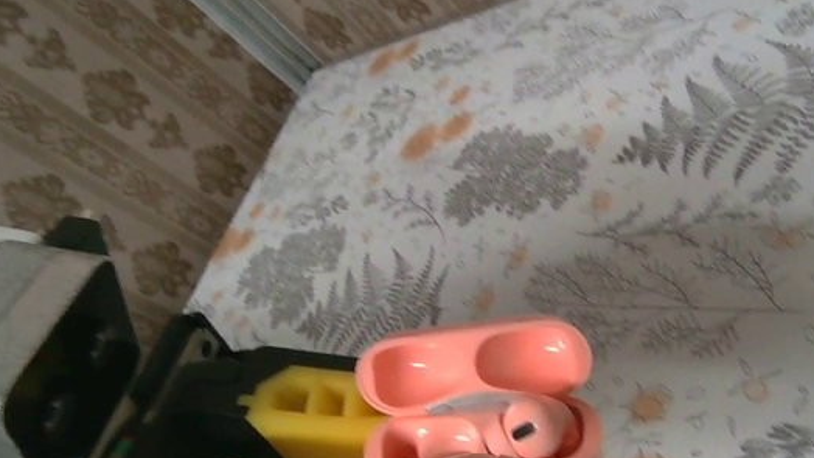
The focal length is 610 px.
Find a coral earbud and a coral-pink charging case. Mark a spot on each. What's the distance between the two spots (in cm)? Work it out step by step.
Coral earbud: pixel (541, 423), depth ~ 14.4 cm
Coral-pink charging case: pixel (417, 371), depth ~ 15.9 cm
Offset across the image ~ 3.2 cm
Depth offset = 15.9 - 14.4 = 1.5 cm
Distance = sqrt(offset across the image**2 + depth offset**2) = sqrt(3.2**2 + 1.5**2) = 3.5 cm
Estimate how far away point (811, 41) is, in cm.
33.6
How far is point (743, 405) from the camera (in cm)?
26.3
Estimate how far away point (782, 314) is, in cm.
27.2
